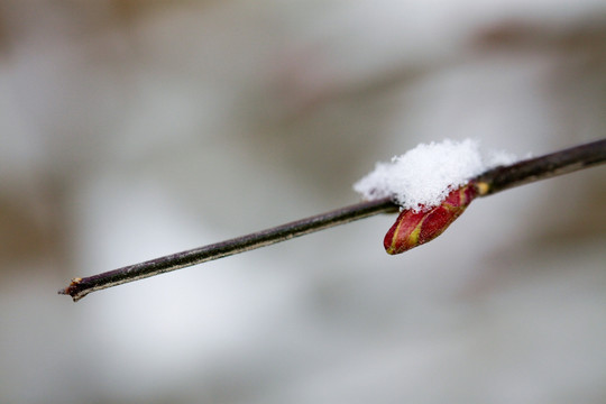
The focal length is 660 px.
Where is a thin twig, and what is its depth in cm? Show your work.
Position in the image: (227, 248)
Endpoints: (58, 292), (395, 204)
Apparent span = √((395 − 58)² + (292 − 204)²) = 348 px
Real span ≈ 3.4 cm
Distance = focal length × real span / apparent span = 660 × 3.4 / 348 = 6.4 cm
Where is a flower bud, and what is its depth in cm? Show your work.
Position in the image: (427, 221)
Endpoints: (385, 248), (476, 190)
Apparent span = √((476 − 385)² + (248 − 190)²) = 108 px
Real span ≈ 1.1 cm
Distance = focal length × real span / apparent span = 660 × 1.1 / 108 = 6.7 cm
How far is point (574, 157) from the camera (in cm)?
6.1
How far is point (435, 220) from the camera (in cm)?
6.8
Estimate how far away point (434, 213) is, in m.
0.068
